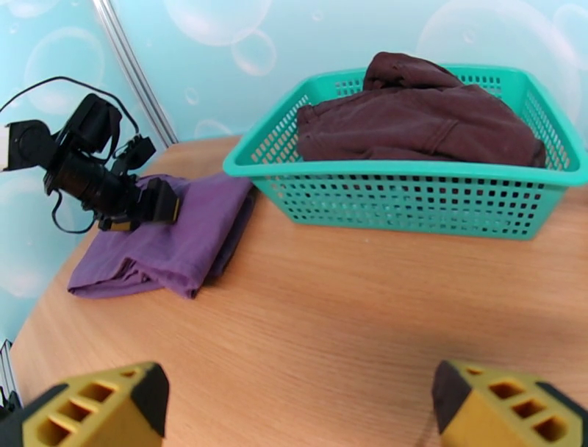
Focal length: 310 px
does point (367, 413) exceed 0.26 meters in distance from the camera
No

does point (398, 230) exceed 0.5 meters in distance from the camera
No

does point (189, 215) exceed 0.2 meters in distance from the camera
Yes

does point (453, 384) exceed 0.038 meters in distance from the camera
Yes

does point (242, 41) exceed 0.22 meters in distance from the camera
Yes

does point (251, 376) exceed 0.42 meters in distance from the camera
No

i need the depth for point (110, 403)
0.058 meters

